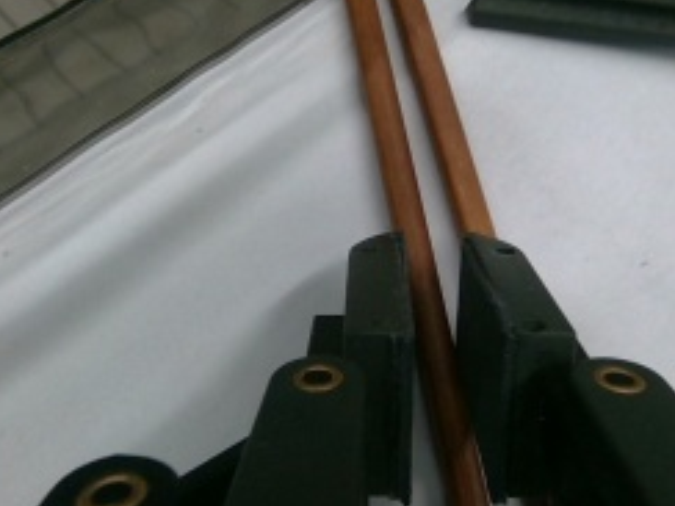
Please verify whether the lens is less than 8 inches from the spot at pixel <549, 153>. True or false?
True.
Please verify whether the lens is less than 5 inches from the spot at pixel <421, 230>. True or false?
True.
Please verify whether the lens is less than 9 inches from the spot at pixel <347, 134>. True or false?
True.
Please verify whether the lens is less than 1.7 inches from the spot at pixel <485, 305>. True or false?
False.
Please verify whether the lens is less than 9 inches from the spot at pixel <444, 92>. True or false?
True.
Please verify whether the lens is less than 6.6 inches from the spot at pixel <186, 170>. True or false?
True.
